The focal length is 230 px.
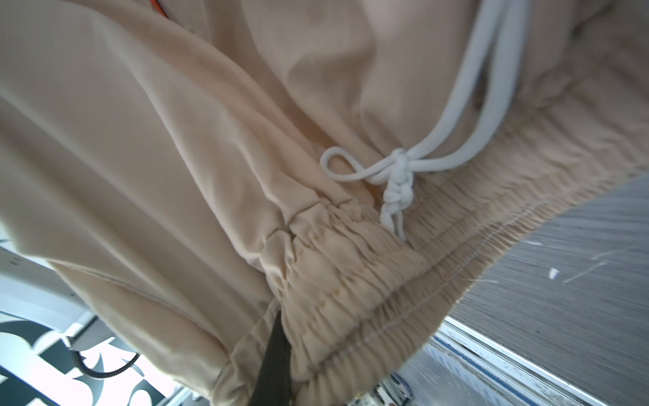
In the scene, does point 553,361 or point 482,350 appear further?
point 482,350

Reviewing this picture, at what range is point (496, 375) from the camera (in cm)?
21.8

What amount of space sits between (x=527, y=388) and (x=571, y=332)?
0.109 metres

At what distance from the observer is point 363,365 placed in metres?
0.071

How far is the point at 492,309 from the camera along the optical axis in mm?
169

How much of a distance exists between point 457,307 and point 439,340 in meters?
0.100

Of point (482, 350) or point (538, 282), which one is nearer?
point (538, 282)

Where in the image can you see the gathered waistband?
(356, 275)

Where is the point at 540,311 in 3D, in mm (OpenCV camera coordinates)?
(138, 60, 136)

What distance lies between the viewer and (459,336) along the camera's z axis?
0.231m

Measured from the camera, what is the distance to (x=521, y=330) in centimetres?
15.8

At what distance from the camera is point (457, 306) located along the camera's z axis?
20.3 centimetres

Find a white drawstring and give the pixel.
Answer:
(396,172)

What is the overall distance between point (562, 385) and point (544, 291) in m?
0.086

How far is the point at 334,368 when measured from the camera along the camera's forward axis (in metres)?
0.068

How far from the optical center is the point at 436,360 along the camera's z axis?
32.0 centimetres

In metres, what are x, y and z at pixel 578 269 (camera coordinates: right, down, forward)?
(0.124, 0.028, 0.105)

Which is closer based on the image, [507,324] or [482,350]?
[507,324]
